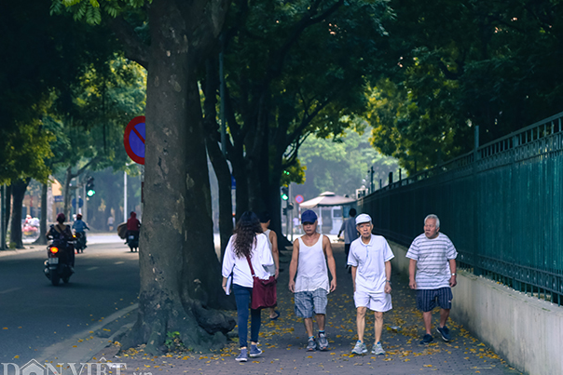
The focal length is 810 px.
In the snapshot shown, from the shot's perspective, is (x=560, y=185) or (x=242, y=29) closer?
(x=560, y=185)

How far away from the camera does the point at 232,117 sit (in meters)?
20.8

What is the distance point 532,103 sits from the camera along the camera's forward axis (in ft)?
57.5

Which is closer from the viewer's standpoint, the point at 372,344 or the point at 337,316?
the point at 372,344

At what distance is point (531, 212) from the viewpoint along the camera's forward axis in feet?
26.3

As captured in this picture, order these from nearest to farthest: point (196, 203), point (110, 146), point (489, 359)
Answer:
point (489, 359), point (196, 203), point (110, 146)

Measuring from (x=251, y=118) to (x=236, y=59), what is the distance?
165 centimetres

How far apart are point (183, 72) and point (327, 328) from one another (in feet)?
13.6

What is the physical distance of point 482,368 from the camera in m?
8.06

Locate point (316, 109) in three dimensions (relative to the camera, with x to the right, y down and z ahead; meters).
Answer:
(1.34, -3.01, 31.07)

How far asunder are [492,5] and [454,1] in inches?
156

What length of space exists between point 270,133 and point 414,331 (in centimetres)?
2332

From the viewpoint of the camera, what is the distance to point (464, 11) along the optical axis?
19573 millimetres

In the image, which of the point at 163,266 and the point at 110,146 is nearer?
the point at 163,266

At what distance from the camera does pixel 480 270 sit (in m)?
10.5

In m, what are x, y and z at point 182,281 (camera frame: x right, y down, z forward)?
(-1.23, 1.17, 10.02)

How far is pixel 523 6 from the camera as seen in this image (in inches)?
740

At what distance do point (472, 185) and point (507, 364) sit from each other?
3253 millimetres

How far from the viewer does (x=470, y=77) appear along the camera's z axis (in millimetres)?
20425

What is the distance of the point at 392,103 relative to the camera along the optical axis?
37740mm

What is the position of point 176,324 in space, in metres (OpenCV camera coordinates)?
(-1.24, 1.61, 9.52)

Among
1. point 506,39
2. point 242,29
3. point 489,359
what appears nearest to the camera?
point 489,359

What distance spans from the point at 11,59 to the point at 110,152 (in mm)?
20997
